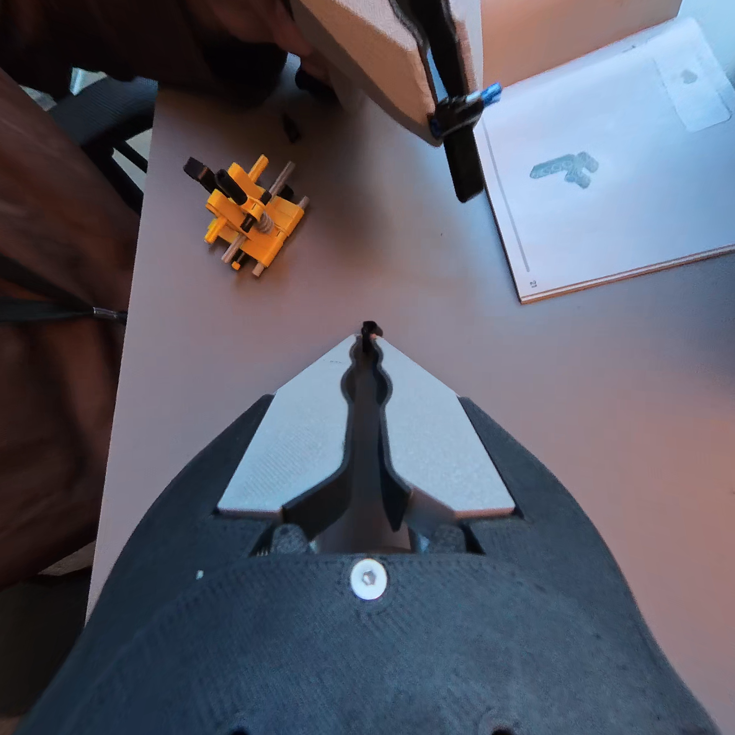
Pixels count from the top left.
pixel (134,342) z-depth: 20.8 cm.
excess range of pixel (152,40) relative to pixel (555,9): 8.0 cm.
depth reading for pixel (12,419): 19.9 cm.
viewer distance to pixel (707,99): 13.5 cm.
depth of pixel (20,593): 24.4 cm.
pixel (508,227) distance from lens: 15.0 cm.
